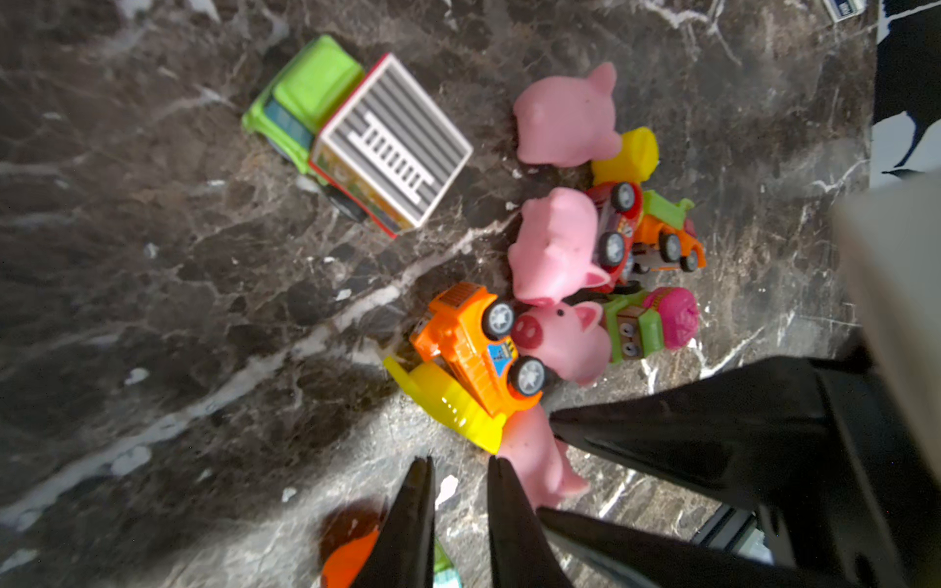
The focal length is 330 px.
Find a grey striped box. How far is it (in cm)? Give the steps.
Position in the image: (390, 133)
Opposite edges: (366, 181), (435, 104)
Size in the image = sqrt((435 - 366)^2 + (181 - 104)^2) = 103 px
Real size: about 2.6 cm
Distance = focal length * real size / size in the image = 330 * 2.6 / 103 = 8.3 cm
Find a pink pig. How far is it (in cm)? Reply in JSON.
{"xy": [563, 111], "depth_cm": 12.1}
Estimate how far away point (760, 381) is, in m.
0.097
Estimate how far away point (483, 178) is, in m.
0.134
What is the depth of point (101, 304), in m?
0.081
